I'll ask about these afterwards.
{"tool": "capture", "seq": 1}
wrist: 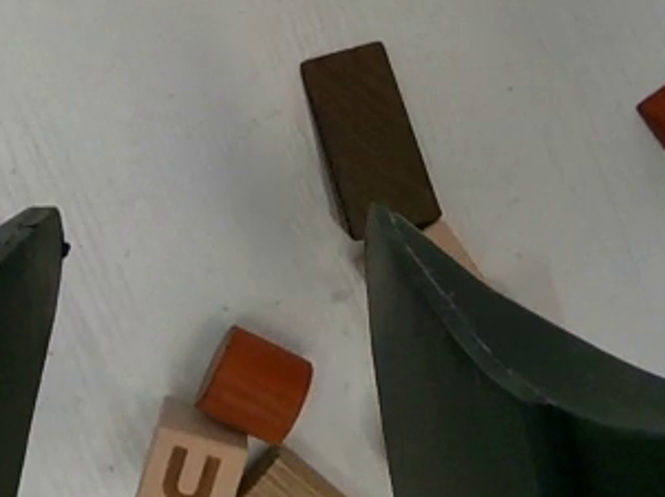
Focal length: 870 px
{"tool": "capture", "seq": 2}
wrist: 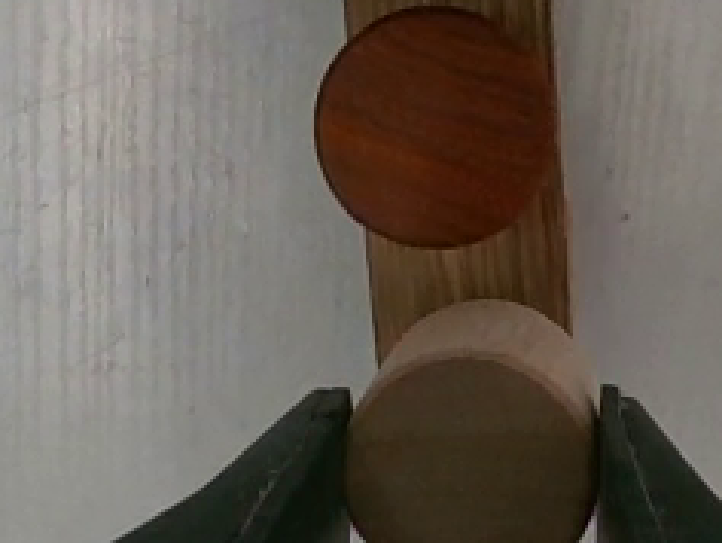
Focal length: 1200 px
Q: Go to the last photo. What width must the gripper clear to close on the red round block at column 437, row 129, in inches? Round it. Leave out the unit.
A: 1
